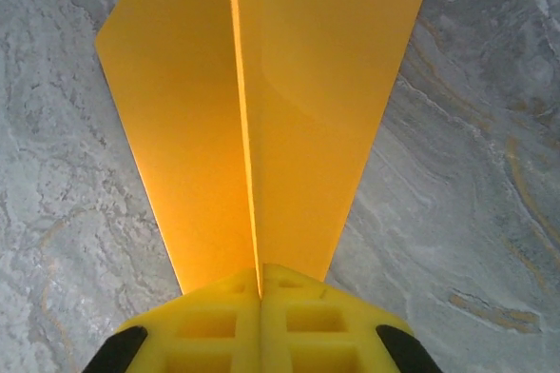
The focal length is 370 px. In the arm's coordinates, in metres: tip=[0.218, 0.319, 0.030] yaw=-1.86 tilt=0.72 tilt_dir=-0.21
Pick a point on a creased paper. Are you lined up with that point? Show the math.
Creased paper: at (303, 59)
Spot straight below the gripper: (264, 281)
Error right in the picture ≈ 0.015 m
Error up in the picture ≈ 0.066 m
Picture right, in the arm's axes = (cos(yaw), sin(yaw)) = (cos(-1.86), sin(-1.86)) = (-0.285, -0.958)
Picture up, in the arm's axes = (-sin(yaw), cos(yaw)) = (0.958, -0.285)
Move = error right × picture right + error up × picture up = 0.015 × (-0.285, -0.958) + 0.066 × (0.958, -0.285) = (0.059, -0.033) m
New position = tip + move = (0.218, 0.319) + (0.059, -0.033) = (0.277, 0.286) m
Distance to move = √(0.059² + (-0.033)²) = 0.068 m
Lined up (within 0.02 m)? 0.068 ≥ 0.02, so no
